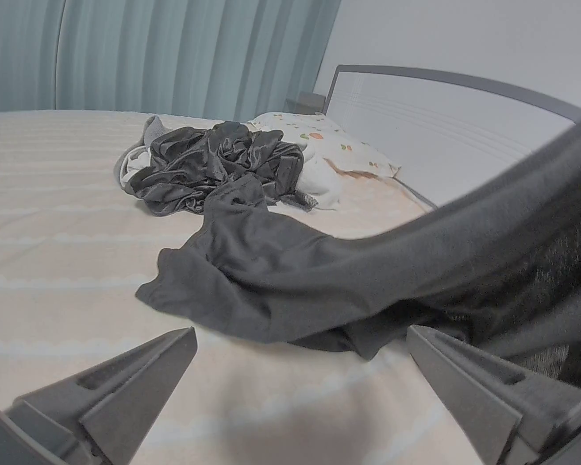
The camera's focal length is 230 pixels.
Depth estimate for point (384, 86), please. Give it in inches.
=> 32.7in
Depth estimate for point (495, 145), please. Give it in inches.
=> 18.4in
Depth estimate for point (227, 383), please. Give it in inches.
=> 6.6in
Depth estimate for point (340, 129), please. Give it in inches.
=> 40.7in
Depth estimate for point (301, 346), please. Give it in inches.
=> 8.4in
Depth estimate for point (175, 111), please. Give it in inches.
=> 49.5in
